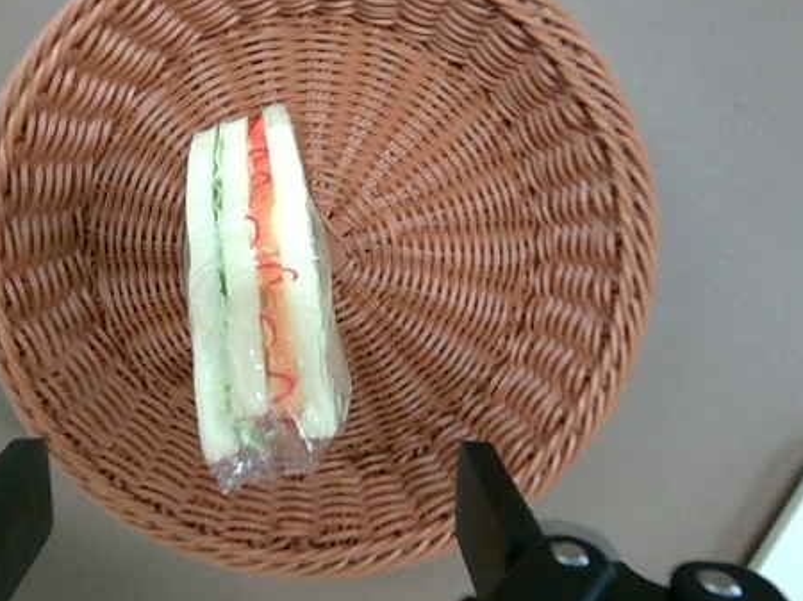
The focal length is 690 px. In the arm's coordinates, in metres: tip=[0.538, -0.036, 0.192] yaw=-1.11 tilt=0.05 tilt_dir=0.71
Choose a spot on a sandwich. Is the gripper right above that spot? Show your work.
Sandwich: at (259, 293)
Going straight down, the gripper lands at: (276, 352)
Gap right in the picture: about -0.007 m
Gap up in the picture: about 0.018 m
Picture right, in the arm's axes = (cos(yaw), sin(yaw)) = (cos(-1.11), sin(-1.11)) = (0.445, -0.896)
Picture up, in the arm's axes = (-sin(yaw), cos(yaw)) = (0.896, 0.445)
Move = gap right * picture right + gap up * picture up = -0.007 * (0.445, -0.896) + 0.018 * (0.896, 0.445) = (0.013, 0.014) m
Target = tip + move = (0.538, -0.036) + (0.013, 0.014) = (0.551, -0.022) m
Distance to move = sqrt(0.013^2 + 0.014^2) = 0.019 m
Lined up (within 0.02 m)? 0.019 < 0.02, so yes
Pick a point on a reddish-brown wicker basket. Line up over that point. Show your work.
Reddish-brown wicker basket: at (484, 150)
Going straight down, the gripper lands at: (276, 352)
Gap right in the picture: about 0.094 m
Gap up in the picture: about 0.068 m
Picture right, in the arm's axes = (cos(yaw), sin(yaw)) = (cos(-1.11), sin(-1.11)) = (0.445, -0.896)
Picture up, in the arm's axes = (-sin(yaw), cos(yaw)) = (0.896, 0.445)
Move = gap right * picture right + gap up * picture up = 0.094 * (0.445, -0.896) + 0.068 * (0.896, 0.445) = (0.103, -0.054) m
Target = tip + move = (0.538, -0.036) + (0.103, -0.054) = (0.641, -0.090) m
Distance to move = sqrt(0.103^2 + (-0.054)^2) = 0.116 m
Lined up to begin with (within 0.02 m)? 0.116 >= 0.02, so no
